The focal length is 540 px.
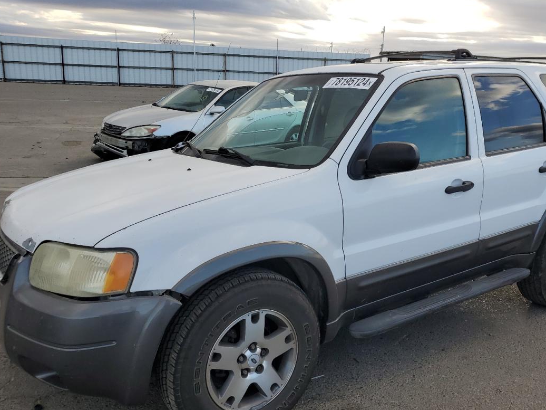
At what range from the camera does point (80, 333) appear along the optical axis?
224 centimetres

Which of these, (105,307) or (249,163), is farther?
(249,163)

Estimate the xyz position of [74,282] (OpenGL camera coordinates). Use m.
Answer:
(-0.84, -0.33, -2.32)

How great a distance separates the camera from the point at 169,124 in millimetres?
9164

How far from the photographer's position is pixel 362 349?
3560 millimetres

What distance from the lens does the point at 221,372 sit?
2.59 meters

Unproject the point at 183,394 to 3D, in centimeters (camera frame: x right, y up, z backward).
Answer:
(-40, -84, -240)

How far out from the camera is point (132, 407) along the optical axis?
2.91 m

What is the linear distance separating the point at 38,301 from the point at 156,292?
1.67 ft

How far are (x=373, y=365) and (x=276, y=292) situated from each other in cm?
114

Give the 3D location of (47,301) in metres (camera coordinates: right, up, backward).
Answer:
(-0.95, -0.41, -2.32)

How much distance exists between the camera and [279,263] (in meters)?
2.83

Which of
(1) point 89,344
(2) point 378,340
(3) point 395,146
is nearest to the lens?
(1) point 89,344

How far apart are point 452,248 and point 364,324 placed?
32.0 inches

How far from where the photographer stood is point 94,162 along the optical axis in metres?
10.5

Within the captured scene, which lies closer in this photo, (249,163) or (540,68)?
(249,163)

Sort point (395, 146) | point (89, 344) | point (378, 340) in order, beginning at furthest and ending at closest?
1. point (378, 340)
2. point (395, 146)
3. point (89, 344)

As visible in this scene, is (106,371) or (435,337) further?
(435,337)

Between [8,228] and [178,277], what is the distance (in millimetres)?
1047

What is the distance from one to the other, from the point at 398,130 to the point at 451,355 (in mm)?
1528

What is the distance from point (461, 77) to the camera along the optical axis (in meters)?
3.53

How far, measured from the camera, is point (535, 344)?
3627 mm

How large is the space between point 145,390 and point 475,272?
2339 mm
